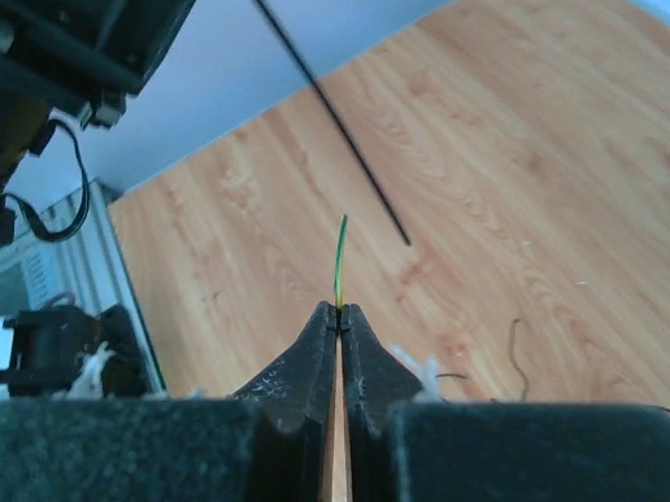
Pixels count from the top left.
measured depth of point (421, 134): 603 mm
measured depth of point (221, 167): 662 mm
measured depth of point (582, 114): 557 mm
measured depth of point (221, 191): 643 mm
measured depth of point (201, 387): 525 mm
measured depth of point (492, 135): 575 mm
